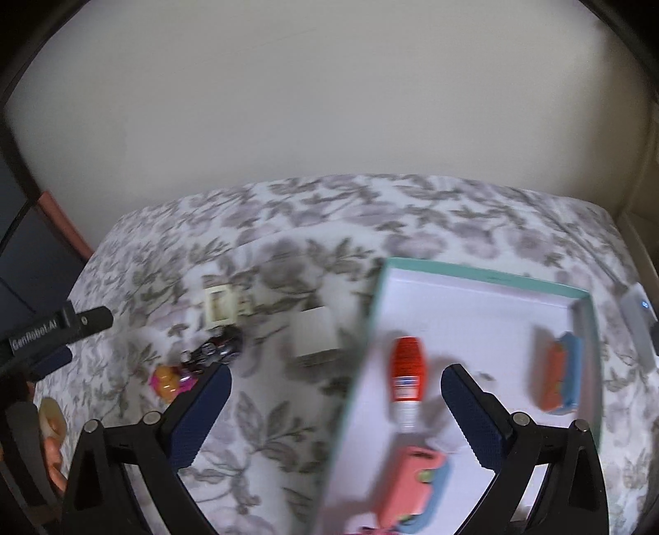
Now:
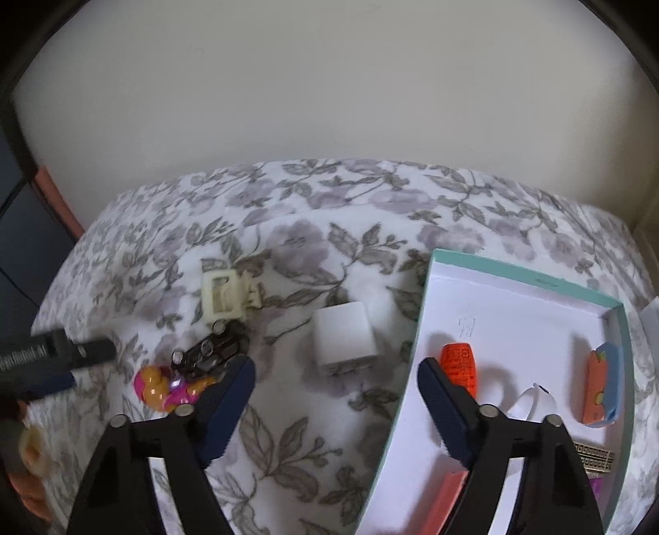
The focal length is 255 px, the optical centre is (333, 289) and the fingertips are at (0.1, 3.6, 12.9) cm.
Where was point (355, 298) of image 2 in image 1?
[324, 303]
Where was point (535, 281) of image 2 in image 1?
[490, 279]
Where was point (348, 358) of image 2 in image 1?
[315, 352]
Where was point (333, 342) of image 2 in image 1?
[304, 340]
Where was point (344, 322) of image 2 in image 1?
[313, 324]
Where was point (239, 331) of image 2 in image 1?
[235, 334]
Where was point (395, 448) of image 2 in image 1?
[355, 429]
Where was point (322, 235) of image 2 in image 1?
[300, 250]
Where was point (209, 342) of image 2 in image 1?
[211, 344]
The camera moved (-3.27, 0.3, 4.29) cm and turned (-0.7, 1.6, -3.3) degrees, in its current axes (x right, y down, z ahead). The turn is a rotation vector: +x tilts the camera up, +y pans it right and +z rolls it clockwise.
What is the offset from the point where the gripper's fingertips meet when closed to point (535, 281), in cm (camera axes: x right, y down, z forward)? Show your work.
Match in image 1: (490, 279)
Lens distortion: too large to triangulate
Depth by eye: about 16.9 cm
Right of the camera: about 17.5 cm
Down from the camera: about -0.7 cm
Offset = (right, down, depth) - fingertips = (17.5, -0.7, 16.9) - (0.1, 3.6, 12.9) = (17.4, -4.3, 4.0) cm
Would the fingertips close on that exact spot? no
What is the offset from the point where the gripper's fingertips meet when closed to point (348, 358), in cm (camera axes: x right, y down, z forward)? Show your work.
Match in image 1: (315, 352)
Lens distortion: small
Without the rotation = (315, 352) rotated by (0.7, -1.6, 3.3) degrees = (304, 348)
Shift in x = 304 - 348 = -44 px
Pixels from centre = 304 - 333 = -29 px
Depth = (focal length * move right - pixels from centre * move ahead) / shift = (255 * (-3.27) - (-29) * 4.29) / (-44) = (-833.85 - (-124.41)) / (-44) = -709.44 / (-44) = 16.1 cm
Right of the camera = (x - centre x) * depth / focal length = (348 - 333) * 16.1 / 255 = 0.9 cm
Down from the camera = (y - centre y) * depth / focal length = (358 - 289) * 16.1 / 255 = 4.4 cm
Offset = (right, down, depth) - fingertips = (0.9, 4.4, 16.1) - (0.1, 3.6, 12.9) = (0.8, 0.8, 3.2) cm
Would the fingertips close on that exact spot? no
